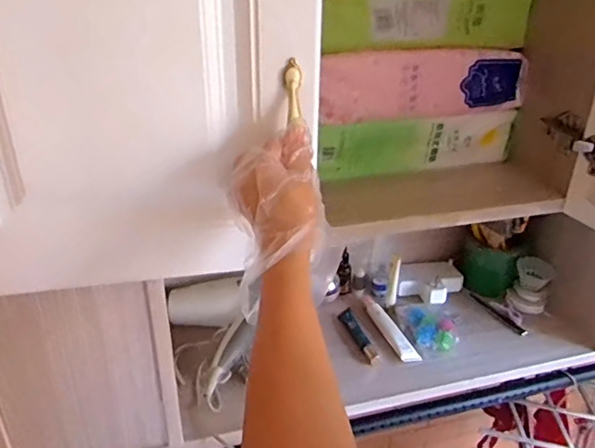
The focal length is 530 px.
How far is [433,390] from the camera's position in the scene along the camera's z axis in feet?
2.709

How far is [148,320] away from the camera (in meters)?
0.606

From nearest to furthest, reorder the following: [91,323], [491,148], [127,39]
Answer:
[127,39]
[91,323]
[491,148]

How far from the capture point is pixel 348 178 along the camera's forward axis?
751mm

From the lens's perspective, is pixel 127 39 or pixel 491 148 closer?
pixel 127 39

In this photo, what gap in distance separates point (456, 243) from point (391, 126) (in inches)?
15.94

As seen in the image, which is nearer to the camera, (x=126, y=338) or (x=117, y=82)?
(x=117, y=82)

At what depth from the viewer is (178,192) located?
19.76 inches

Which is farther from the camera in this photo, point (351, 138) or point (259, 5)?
point (351, 138)

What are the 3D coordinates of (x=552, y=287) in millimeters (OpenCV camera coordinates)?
(486, 120, 1006)

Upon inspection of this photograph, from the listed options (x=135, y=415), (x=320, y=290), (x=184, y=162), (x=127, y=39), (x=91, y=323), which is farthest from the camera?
(x=320, y=290)

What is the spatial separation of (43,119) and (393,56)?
42.0 centimetres

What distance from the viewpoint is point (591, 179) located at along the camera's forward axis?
25.58 inches

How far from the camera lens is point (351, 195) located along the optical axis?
0.755 metres

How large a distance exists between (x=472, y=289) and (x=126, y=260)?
2.437 feet

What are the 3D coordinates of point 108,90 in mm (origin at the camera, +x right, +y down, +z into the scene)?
(-161, -114, 451)

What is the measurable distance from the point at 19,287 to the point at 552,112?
674mm

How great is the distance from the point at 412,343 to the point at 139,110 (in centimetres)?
60.4

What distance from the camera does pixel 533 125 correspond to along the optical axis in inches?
29.82

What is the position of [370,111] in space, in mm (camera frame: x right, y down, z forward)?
(96, -148, 697)

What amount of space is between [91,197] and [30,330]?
0.614ft

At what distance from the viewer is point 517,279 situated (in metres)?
0.980

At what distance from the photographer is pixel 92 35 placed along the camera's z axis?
428mm
